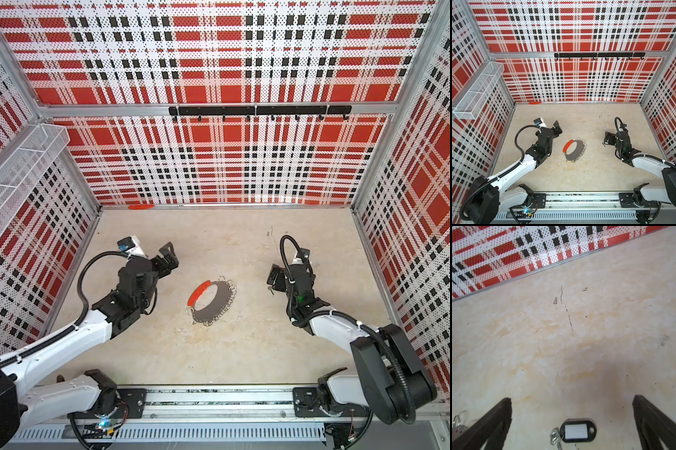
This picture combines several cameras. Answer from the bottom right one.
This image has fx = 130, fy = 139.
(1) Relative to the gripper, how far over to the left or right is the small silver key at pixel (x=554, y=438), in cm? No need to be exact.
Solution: 2 cm left
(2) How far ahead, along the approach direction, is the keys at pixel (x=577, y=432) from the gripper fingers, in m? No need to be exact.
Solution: 0.03 m
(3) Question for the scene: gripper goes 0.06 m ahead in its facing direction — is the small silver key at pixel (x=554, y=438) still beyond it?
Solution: no
